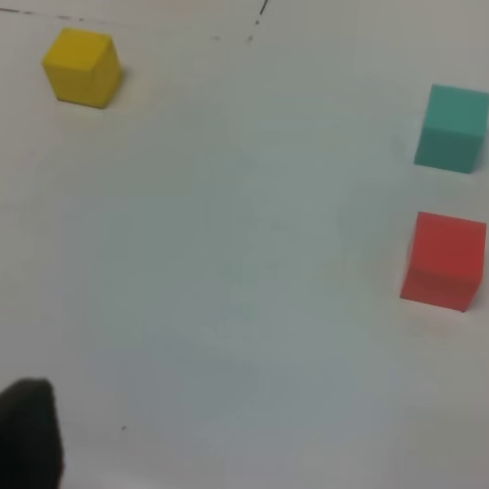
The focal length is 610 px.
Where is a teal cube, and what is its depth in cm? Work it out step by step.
Position in the image: (451, 143)
Endpoints: (446, 168), (460, 89)
Size in pixels = sqrt((460 - 446)^2 + (168 - 89)^2) = 80 px
True size ≈ 5.4 cm
Distance from the camera = focal length * true size / size in pixels = 610 * 5.4 / 80 = 41.2 cm
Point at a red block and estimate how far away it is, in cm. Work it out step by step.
Position in the image: (446, 262)
Endpoints: (437, 304), (456, 218)
Size in pixels = sqrt((456 - 437)^2 + (304 - 218)^2) = 88 px
True size ≈ 5.2 cm
Distance from the camera = focal length * true size / size in pixels = 610 * 5.2 / 88 = 36.0 cm
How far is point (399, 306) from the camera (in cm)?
37.1
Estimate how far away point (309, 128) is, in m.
0.46
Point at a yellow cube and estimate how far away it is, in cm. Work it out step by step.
Position in the image: (82, 66)
Endpoints: (43, 59), (122, 75)
Size in pixels = sqrt((122 - 43)^2 + (75 - 59)^2) = 81 px
True size ≈ 6.2 cm
Distance from the camera = focal length * true size / size in pixels = 610 * 6.2 / 81 = 46.7 cm
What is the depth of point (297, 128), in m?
0.46
